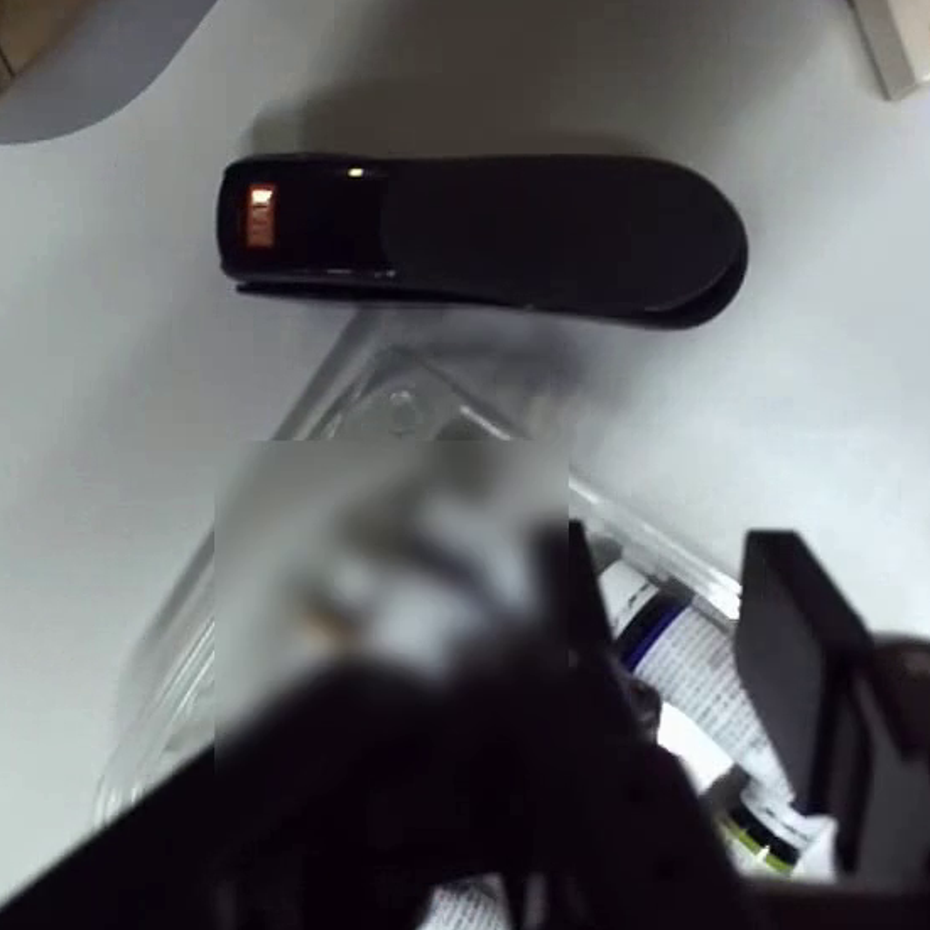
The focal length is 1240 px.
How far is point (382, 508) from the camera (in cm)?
34.1
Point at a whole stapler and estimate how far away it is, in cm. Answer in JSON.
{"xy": [485, 237], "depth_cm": 29.5}
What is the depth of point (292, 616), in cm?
35.0
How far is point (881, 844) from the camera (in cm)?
11.6
